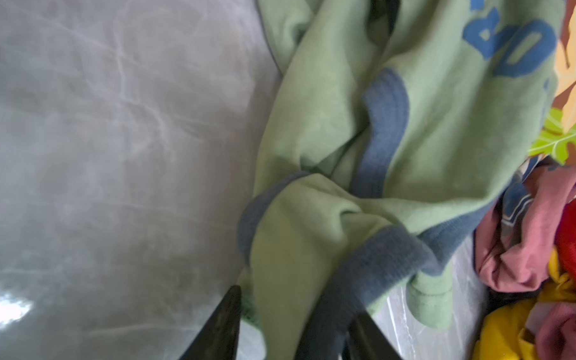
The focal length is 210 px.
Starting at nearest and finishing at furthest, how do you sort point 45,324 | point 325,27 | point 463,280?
point 45,324 < point 325,27 < point 463,280

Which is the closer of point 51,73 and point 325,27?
point 51,73

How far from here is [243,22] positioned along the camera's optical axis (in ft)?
0.38

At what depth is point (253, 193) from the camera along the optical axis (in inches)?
4.53

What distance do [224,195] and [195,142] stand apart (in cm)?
2.7

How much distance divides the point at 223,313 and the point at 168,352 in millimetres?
38

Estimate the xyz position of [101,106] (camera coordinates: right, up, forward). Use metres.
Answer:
(-0.073, 0.027, 0.083)

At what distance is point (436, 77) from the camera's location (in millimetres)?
103

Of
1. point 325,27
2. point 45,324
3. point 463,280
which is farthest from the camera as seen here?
point 463,280

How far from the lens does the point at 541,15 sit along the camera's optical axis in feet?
0.32

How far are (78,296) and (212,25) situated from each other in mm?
122

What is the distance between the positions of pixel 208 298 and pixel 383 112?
0.370 feet

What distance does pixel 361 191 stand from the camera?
0.11m

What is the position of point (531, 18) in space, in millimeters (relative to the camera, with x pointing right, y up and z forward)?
(115, 72, 100)

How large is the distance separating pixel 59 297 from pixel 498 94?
0.20m

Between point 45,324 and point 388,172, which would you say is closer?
point 45,324

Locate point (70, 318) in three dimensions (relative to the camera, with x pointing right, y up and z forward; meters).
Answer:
(-0.077, -0.046, 0.076)

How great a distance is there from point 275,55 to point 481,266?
334mm

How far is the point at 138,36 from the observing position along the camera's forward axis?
0.09 m

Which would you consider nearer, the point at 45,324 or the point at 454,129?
the point at 45,324

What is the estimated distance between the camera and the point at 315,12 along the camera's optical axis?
0.382ft

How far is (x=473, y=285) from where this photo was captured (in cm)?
27.5

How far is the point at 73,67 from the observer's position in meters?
0.08
